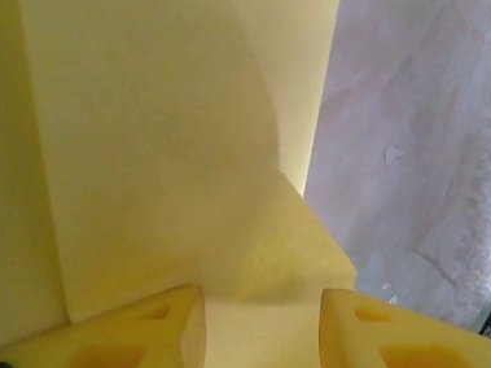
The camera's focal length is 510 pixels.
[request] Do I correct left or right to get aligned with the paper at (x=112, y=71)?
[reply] Left.
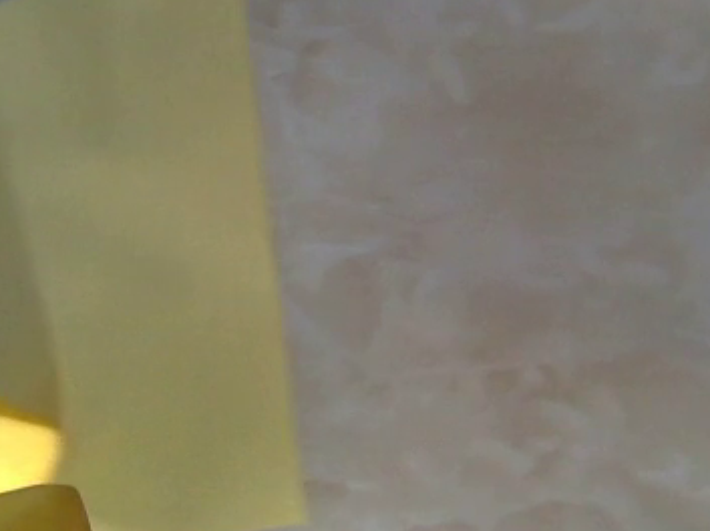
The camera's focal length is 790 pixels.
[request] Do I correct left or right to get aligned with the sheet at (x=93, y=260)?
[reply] Left.
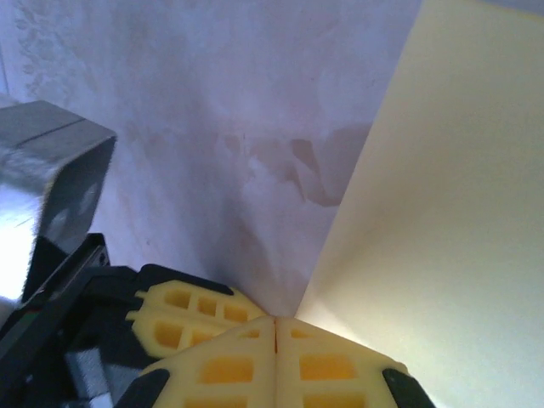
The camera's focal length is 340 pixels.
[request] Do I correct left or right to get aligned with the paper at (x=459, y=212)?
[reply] Right.
